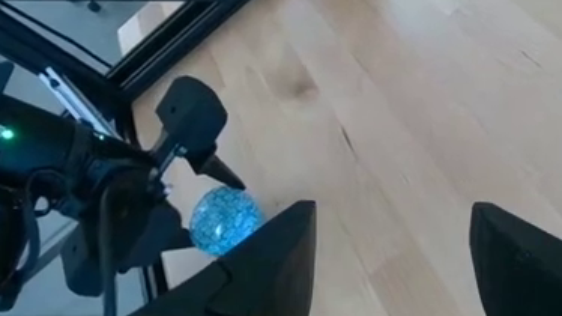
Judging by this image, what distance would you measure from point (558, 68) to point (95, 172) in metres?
0.35

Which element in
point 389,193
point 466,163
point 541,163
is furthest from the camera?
point 389,193

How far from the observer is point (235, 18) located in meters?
0.65

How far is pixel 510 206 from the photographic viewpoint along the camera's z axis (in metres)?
0.33

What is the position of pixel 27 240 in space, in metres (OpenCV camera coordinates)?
(-0.163, 0.053, 0.346)

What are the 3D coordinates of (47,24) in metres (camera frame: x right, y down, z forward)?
(-0.295, -0.171, 0.664)

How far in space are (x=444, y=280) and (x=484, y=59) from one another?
0.19m

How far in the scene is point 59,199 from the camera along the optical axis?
356 mm

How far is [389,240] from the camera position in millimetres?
380

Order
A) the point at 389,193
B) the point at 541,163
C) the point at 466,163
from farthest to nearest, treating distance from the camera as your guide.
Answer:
the point at 389,193, the point at 466,163, the point at 541,163

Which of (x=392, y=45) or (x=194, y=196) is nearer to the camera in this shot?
(x=392, y=45)

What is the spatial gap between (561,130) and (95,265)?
0.35 meters

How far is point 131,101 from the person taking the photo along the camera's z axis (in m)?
0.70

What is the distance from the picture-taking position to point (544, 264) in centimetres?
7.0

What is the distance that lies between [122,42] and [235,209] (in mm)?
474

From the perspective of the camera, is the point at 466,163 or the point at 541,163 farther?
the point at 466,163

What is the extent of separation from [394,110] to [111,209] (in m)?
0.24

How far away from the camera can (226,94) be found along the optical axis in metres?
0.59

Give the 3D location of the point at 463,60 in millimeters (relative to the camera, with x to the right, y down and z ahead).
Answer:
(161, -85, 407)

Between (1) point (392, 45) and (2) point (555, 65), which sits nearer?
(2) point (555, 65)

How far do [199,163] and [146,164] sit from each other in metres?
0.04

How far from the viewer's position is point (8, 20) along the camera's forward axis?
1.940 ft

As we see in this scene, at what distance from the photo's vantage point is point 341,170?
1.433 ft
